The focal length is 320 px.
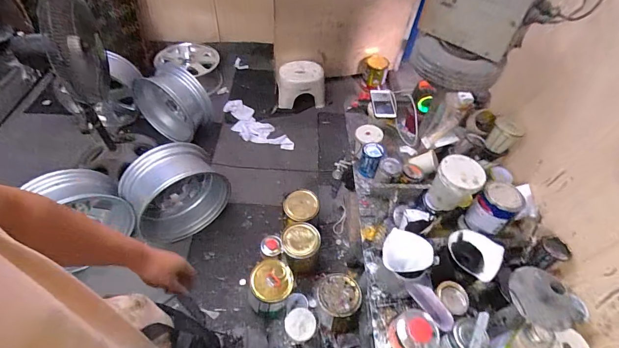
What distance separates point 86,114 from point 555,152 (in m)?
1.880

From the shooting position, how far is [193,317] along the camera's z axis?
130.0cm

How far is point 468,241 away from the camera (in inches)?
31.92

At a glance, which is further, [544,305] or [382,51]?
[382,51]

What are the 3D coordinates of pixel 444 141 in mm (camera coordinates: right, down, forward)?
(472, -112, 1131)

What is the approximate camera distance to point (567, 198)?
2.868 feet

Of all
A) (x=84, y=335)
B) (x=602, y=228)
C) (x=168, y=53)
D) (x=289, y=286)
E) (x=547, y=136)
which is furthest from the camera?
(x=168, y=53)

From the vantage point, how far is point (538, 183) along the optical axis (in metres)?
0.963

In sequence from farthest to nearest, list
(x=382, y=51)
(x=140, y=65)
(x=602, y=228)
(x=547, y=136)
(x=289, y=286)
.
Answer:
(x=382, y=51)
(x=140, y=65)
(x=289, y=286)
(x=547, y=136)
(x=602, y=228)

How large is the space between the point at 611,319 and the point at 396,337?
0.484m

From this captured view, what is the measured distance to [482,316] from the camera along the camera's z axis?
2.057 feet

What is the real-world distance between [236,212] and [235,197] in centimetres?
21.1

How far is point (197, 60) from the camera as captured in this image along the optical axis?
2235mm

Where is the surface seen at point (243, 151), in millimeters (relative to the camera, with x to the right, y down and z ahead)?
(-401, -135, 1955)

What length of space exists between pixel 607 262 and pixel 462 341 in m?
0.404

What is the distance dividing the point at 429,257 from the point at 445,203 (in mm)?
188

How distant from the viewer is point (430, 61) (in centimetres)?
86.5

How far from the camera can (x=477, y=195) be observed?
2.879 feet

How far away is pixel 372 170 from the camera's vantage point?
3.492 feet

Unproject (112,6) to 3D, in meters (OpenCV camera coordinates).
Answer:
(-1.151, -0.979, 1.888)

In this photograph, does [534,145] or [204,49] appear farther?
[204,49]

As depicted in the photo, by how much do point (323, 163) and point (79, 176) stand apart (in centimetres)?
114.4

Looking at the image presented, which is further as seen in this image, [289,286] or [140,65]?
[140,65]
